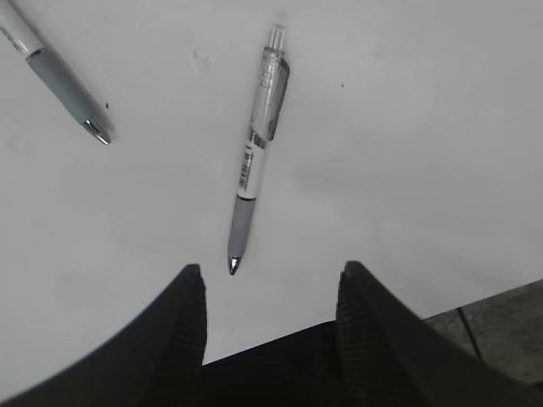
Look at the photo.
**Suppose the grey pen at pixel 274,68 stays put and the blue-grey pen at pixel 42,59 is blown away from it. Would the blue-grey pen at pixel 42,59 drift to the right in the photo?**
no

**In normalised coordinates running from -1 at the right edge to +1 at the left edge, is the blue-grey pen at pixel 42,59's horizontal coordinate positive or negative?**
positive

